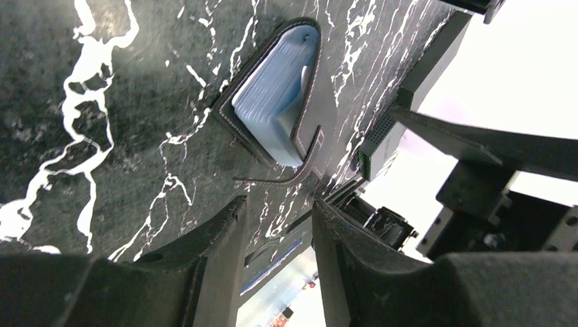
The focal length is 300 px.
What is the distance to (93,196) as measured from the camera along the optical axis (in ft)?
0.45

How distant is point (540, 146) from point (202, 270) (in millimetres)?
203

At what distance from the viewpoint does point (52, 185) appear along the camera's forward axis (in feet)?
0.40

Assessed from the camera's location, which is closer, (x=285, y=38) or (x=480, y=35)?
(x=285, y=38)

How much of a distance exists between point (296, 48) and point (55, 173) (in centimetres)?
14.3

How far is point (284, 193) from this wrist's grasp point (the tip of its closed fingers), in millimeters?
185

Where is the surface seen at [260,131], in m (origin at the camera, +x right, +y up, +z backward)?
(-0.016, 0.024, -0.202)

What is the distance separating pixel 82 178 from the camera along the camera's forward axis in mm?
129

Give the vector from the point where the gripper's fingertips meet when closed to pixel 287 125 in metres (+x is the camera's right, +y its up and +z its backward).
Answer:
(0.005, 0.046, -0.053)

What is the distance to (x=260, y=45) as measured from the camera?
0.17 metres

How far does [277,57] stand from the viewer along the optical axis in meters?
0.18

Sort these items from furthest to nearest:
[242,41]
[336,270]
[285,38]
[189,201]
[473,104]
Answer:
[473,104] → [189,201] → [285,38] → [242,41] → [336,270]

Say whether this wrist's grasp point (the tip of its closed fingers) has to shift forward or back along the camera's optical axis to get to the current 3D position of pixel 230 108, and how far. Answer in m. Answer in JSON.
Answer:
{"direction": "forward", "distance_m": 0.026}

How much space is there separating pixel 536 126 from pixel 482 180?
1.826 feet

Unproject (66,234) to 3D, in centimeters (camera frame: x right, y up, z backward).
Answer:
(-10.4, -3.3, -13.9)

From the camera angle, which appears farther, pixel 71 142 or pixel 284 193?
pixel 284 193

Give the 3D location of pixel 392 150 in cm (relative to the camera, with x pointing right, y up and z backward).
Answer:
(22.2, 3.1, -59.7)

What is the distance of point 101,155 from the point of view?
5.12 inches

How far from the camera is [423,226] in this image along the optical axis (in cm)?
84.4

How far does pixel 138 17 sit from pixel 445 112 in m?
0.75

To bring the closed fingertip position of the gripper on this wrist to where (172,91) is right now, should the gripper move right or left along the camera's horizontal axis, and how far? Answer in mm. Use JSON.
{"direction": "left", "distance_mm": 51}

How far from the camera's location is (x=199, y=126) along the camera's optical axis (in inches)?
6.59

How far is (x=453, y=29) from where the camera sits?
1.491 feet

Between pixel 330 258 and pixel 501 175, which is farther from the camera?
pixel 501 175

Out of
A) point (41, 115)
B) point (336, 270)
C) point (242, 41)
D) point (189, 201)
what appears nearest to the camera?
point (336, 270)

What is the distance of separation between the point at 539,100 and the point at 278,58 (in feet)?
2.21

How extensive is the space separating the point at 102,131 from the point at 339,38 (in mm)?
184
